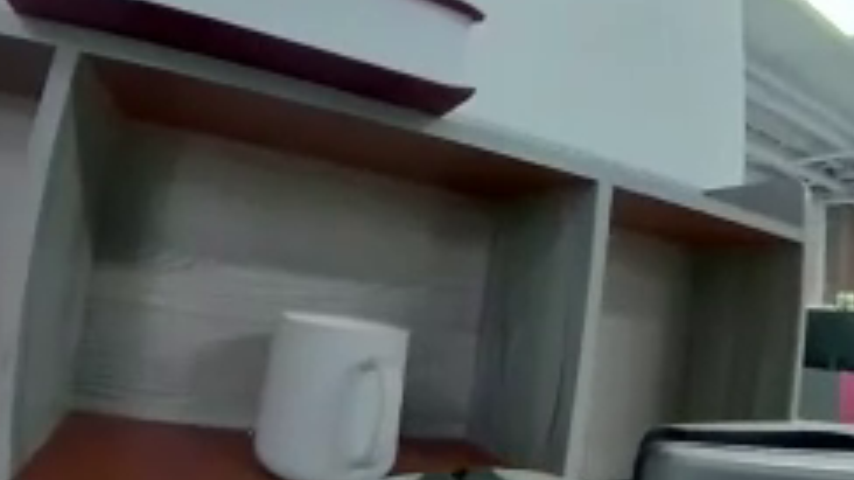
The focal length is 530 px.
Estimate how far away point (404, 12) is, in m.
0.243
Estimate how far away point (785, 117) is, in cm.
360.3
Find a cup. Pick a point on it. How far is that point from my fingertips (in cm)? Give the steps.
Where the fingertips would meet: pixel (505, 457), depth ≈ 11.0 cm
Cup: pixel (327, 394), depth ≈ 27.2 cm
Ahead = object depth − fingertip depth = 27.2 − 11.0 = 16.2 cm
Right of the fingertips ≈ -8.5 cm
Down from the fingertips ≈ 4.4 cm
Distance = √(ahead² + right² + down²) = √(16.2² + (-8.5)² + 4.4²) = 18.8 cm
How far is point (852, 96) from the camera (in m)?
3.285
